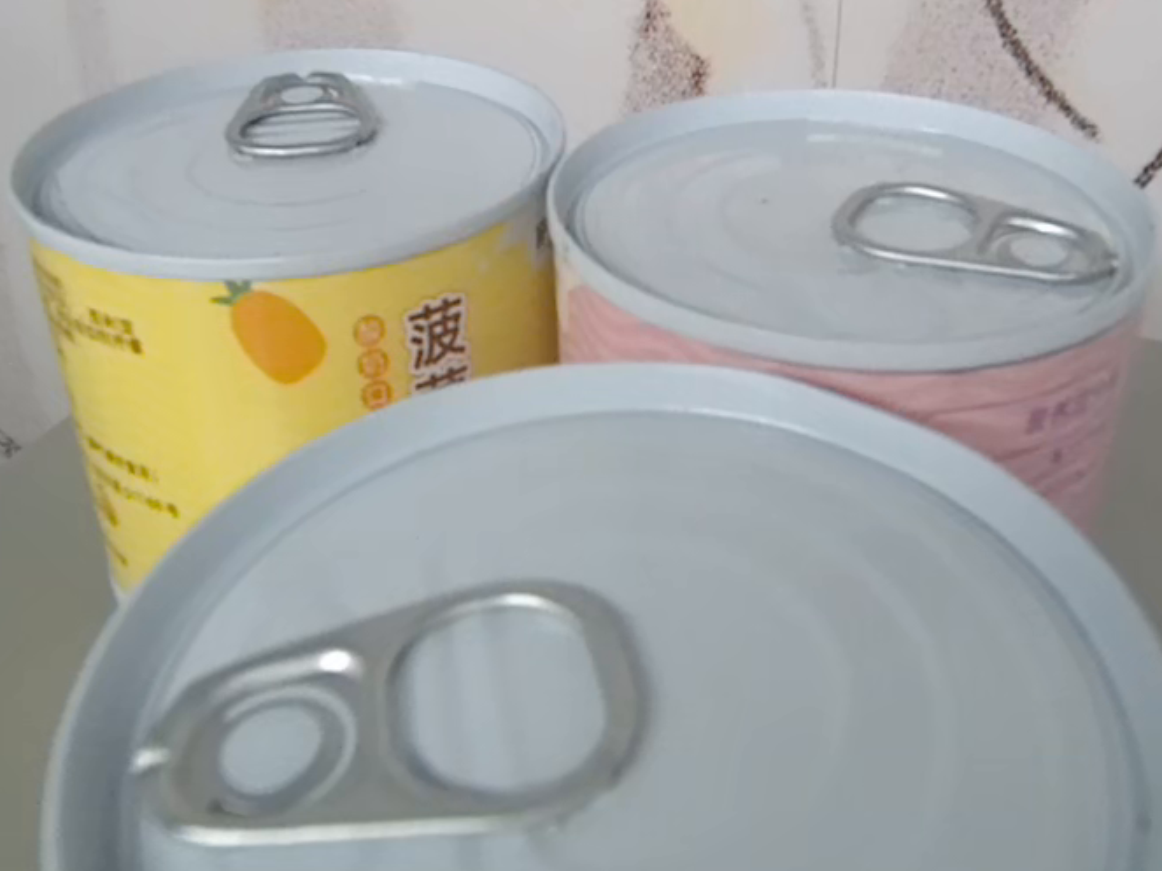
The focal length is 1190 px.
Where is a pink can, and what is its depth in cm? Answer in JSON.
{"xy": [882, 247], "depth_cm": 14.2}
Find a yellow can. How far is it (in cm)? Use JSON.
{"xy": [286, 218], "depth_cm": 15.2}
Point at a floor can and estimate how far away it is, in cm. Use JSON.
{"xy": [624, 787], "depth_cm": 7.6}
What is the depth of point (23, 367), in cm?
51.6
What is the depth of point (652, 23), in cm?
35.6
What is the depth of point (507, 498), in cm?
10.0
